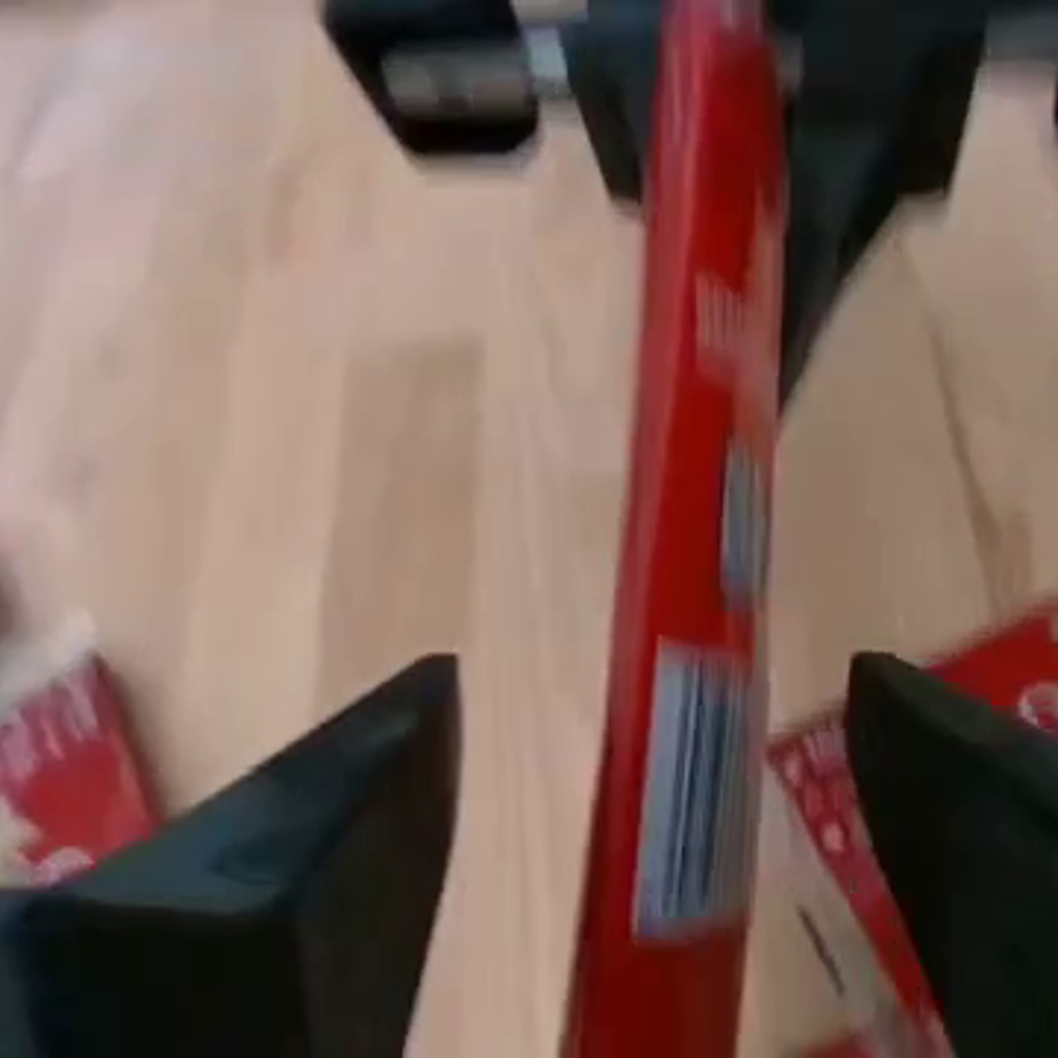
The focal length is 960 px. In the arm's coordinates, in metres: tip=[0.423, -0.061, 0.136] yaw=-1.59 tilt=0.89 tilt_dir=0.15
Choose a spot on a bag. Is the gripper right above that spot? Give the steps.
Bag: at (689, 504)
Spot straight below the gripper: (662, 703)
Error right in the picture: about 0.007 m
Error up in the picture: about 0.012 m
Picture right, in the arm's axes = (cos(yaw), sin(yaw)) = (cos(-1.59), sin(-1.59)) = (-0.019, -1.000)
Picture up, in the arm's axes = (-sin(yaw), cos(yaw)) = (1.000, -0.019)
Move = error right * picture right + error up * picture up = 0.007 * (-0.019, -1.000) + 0.012 * (1.000, -0.019) = (0.012, -0.007) m
Target = tip + move = (0.423, -0.061) + (0.012, -0.007) = (0.435, -0.068) m
Distance to move = sqrt(0.012^2 + (-0.007)^2) = 0.014 m
Lined up (within 0.02 m)? 0.014 < 0.02, so yes
